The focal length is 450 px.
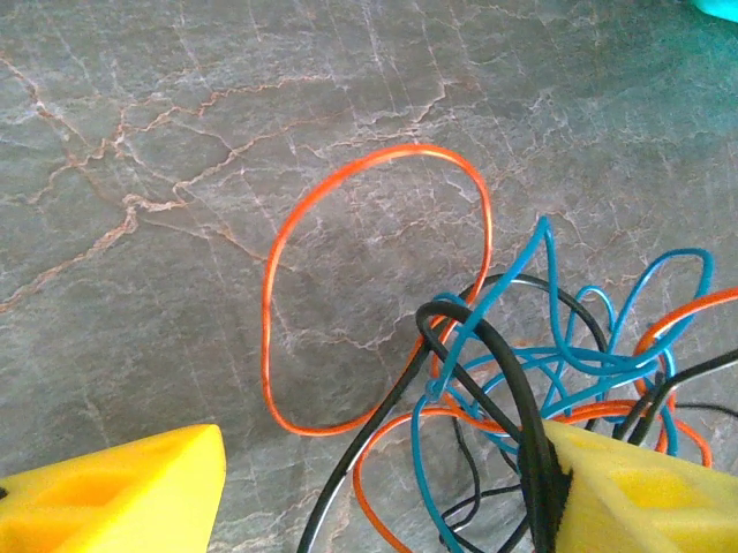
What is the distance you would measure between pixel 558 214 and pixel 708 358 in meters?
0.111

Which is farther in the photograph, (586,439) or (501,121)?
(501,121)

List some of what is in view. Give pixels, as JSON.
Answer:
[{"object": "cables", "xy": [542, 369]}]

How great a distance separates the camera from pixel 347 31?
140 millimetres

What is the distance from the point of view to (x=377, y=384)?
0.138m

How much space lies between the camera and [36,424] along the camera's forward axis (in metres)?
0.102

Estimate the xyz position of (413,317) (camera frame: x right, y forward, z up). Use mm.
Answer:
(16, 145, -13)

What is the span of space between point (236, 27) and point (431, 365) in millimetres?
115

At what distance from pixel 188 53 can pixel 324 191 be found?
51 mm

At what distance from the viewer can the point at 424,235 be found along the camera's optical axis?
148 mm

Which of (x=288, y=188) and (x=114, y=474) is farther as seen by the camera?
(x=288, y=188)

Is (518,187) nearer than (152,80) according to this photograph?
No

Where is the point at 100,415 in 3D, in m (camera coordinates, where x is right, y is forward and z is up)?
(-0.063, 0.108, -0.033)

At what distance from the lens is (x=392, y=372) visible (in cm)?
14.1

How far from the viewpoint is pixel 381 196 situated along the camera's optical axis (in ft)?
0.467

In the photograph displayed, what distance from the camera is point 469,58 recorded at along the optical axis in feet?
0.524

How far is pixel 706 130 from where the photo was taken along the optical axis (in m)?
0.218

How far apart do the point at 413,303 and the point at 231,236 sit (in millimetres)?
60
